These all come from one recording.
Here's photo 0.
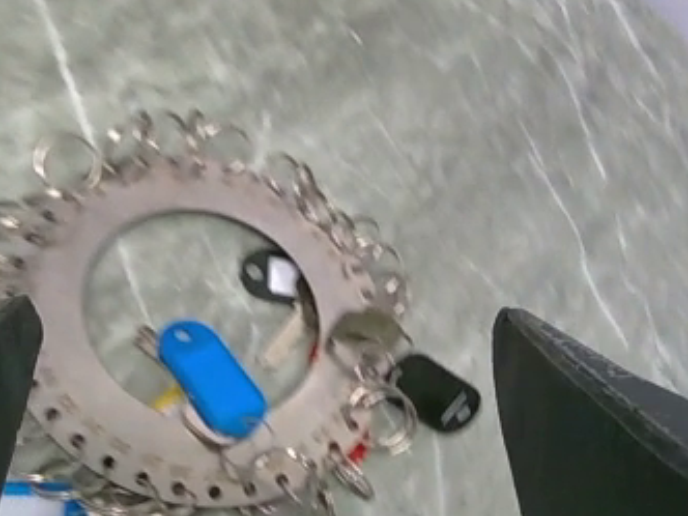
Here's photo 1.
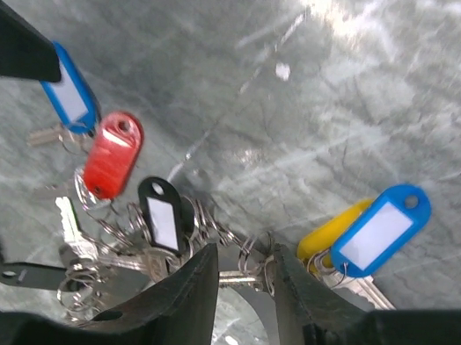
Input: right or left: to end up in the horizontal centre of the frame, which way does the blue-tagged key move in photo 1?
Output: Right
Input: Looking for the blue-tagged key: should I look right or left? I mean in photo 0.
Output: Left
